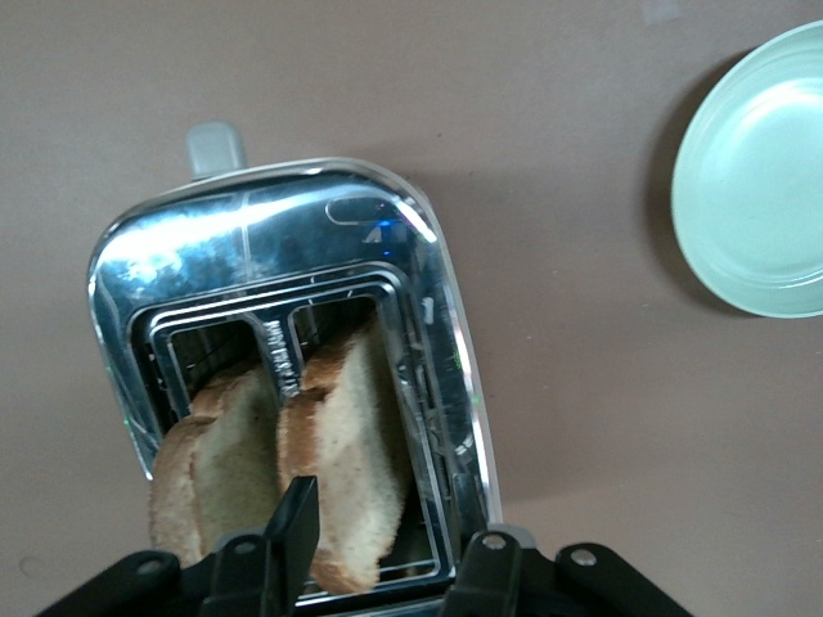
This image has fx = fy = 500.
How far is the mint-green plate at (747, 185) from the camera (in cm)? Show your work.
Real span ≈ 17.5 cm
Edge pixels: (747, 55), (747, 310)
Span in pixels = 310 − 55 = 255 px
Distance = focal length × real span / span in pixels = 500 × 17.5 / 255 = 34.3 cm
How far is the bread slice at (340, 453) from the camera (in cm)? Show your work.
Real span ≈ 9.8 cm
Edge pixels: (321, 348), (367, 590)
Span in pixels = √((367 − 321)² + (590 − 348)²) = 246 px
Distance = focal length × real span / span in pixels = 500 × 9.8 / 246 = 19.9 cm
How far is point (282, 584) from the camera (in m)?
0.12
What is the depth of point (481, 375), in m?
0.40
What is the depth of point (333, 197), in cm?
18.8
